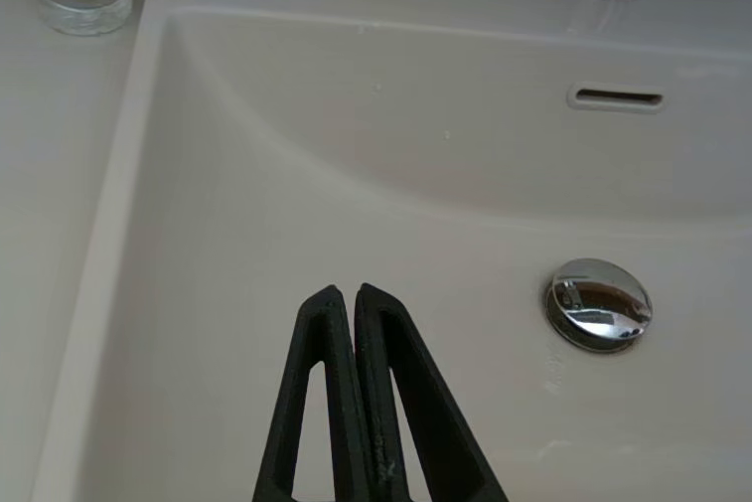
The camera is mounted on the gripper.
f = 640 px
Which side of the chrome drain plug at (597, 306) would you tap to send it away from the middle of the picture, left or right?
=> left
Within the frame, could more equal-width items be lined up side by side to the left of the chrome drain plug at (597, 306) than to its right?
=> yes
